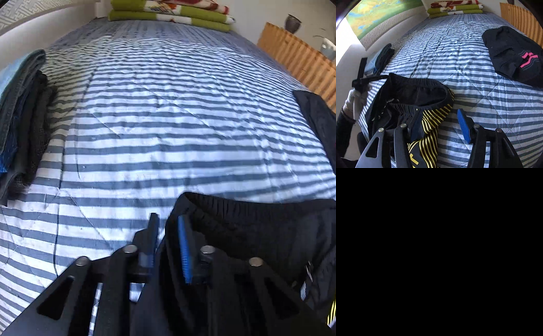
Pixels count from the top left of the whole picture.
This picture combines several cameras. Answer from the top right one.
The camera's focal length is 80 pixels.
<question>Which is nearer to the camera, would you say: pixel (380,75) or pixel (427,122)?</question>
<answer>Pixel (427,122)</answer>
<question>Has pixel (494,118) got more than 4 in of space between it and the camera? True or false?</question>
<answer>True</answer>
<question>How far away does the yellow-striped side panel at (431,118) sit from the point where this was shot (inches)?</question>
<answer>About 5.6 in</answer>
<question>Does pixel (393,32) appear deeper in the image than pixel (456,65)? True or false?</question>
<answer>True</answer>
